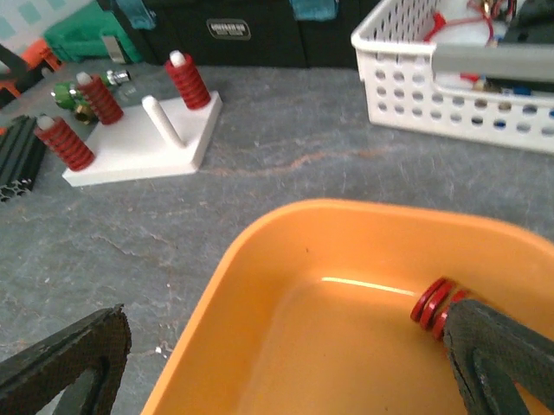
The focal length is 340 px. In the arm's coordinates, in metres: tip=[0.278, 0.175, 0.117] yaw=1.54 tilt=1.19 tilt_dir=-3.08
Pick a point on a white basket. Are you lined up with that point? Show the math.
White basket: pixel (404, 97)
Spot straight below the gripper: (328, 399)
Error right in the picture ≈ 0.082 m
Error up in the picture ≈ 0.198 m
Picture right, in the arm's axes = (cos(yaw), sin(yaw)) = (cos(1.54), sin(1.54)) = (0.031, 1.000)
Picture up, in the arm's axes = (-sin(yaw), cos(yaw)) = (-1.000, 0.031)
Move = error right × picture right + error up × picture up = 0.082 × (0.031, 1.000) + 0.198 × (-1.000, 0.031) = (-0.195, 0.088) m
Target = tip + move = (0.278, 0.175) + (-0.195, 0.088) = (0.083, 0.263) m
Distance to move = √((-0.195)² + 0.088²) = 0.214 m
Lined up (within 0.02 m)? 0.214 ≥ 0.02, so no
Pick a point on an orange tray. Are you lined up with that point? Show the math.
Orange tray: pixel (300, 328)
Spot straight below the gripper: (328, 399)
Error right in the picture ≈ -0.013 m
Error up in the picture ≈ 0.040 m
Picture right, in the arm's axes = (cos(yaw), sin(yaw)) = (cos(1.54), sin(1.54)) = (0.031, 1.000)
Picture up, in the arm's axes = (-sin(yaw), cos(yaw)) = (-1.000, 0.031)
Move = error right × picture right + error up × picture up = -0.013 × (0.031, 1.000) + 0.040 × (-1.000, 0.031) = (-0.040, -0.012) m
Target = tip + move = (0.278, 0.175) + (-0.040, -0.012) = (0.238, 0.163) m
Distance to move = √((-0.040)² + (-0.012)²) = 0.042 m
Lined up (within 0.02 m)? 0.042 ≥ 0.02, so no
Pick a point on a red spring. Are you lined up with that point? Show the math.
Red spring: pixel (62, 140)
Spot straight below the gripper: (328, 399)
Error right in the picture ≈ -0.235 m
Error up in the picture ≈ 0.223 m
Picture right, in the arm's axes = (cos(yaw), sin(yaw)) = (cos(1.54), sin(1.54)) = (0.031, 1.000)
Picture up, in the arm's axes = (-sin(yaw), cos(yaw)) = (-1.000, 0.031)
Move = error right × picture right + error up × picture up = -0.235 × (0.031, 1.000) + 0.223 × (-1.000, 0.031) = (-0.230, -0.228) m
Target = tip + move = (0.278, 0.175) + (-0.230, -0.228) = (0.048, -0.053) m
Distance to move = √((-0.230)² + (-0.228)²) = 0.324 m
Lined up (within 0.02 m)? 0.324 ≥ 0.02, so no
